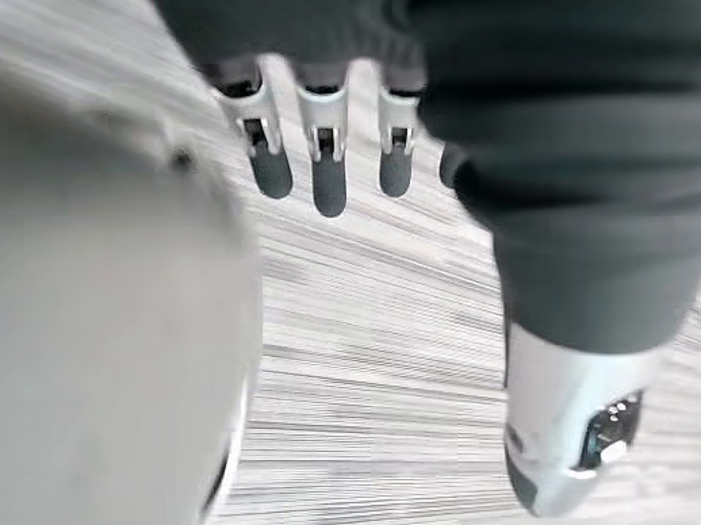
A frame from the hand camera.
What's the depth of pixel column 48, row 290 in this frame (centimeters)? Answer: about 12.8 cm
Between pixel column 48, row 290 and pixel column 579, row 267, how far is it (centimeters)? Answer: about 14.2 cm
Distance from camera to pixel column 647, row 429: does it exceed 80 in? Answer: no
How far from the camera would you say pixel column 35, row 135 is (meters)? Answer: about 0.144 m
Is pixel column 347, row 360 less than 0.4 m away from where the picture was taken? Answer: no
